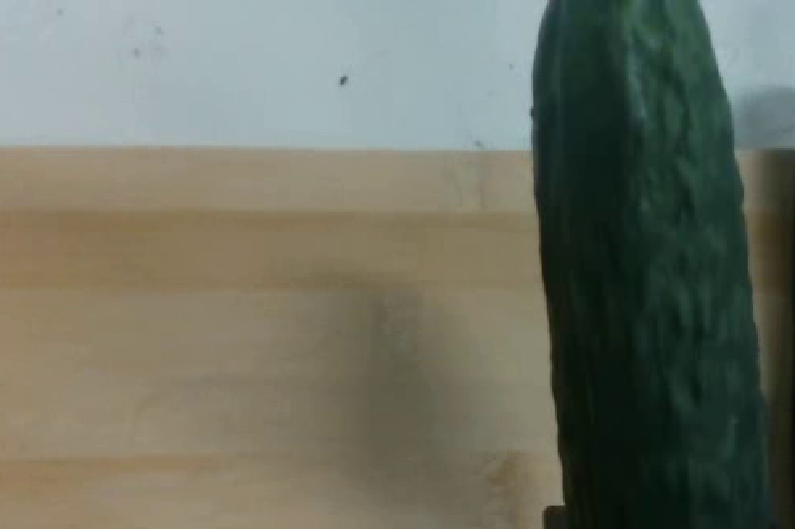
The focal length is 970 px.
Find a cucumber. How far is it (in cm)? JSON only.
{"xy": [659, 401], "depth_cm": 12.8}
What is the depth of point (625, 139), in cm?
12.4
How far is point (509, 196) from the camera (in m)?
0.281
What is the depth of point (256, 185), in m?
0.275
